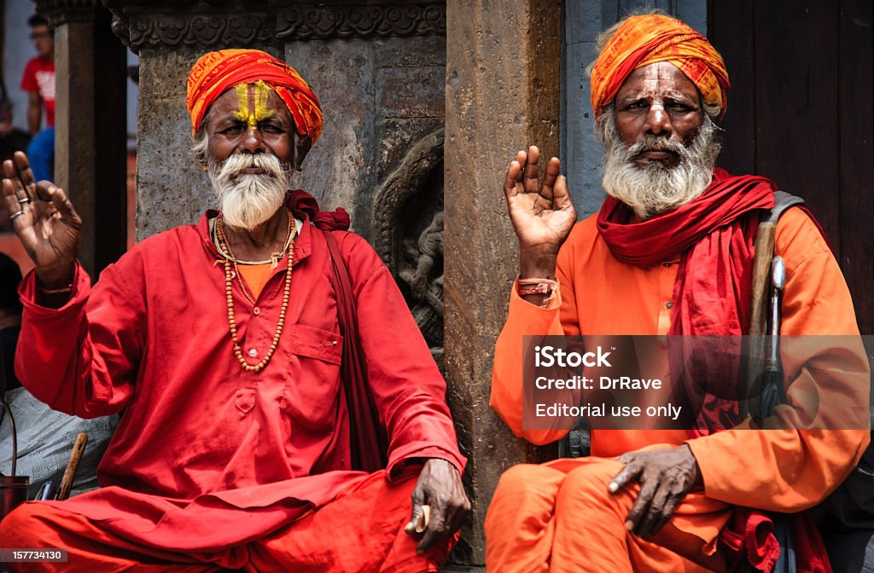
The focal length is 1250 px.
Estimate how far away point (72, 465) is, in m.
4.488
